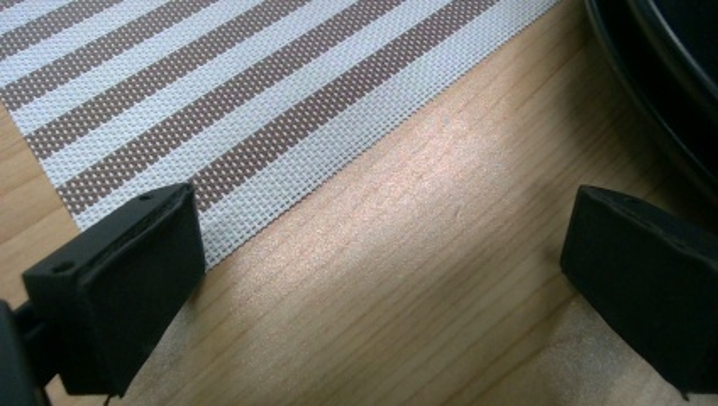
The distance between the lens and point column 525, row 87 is 119 mm.
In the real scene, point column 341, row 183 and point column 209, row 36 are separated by 73 mm, point to point.
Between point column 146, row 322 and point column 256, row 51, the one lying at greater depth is point column 256, row 51.
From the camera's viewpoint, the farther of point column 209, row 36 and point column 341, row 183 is point column 209, row 36.
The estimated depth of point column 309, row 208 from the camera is 101 mm.
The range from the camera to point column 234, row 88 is 117 mm.
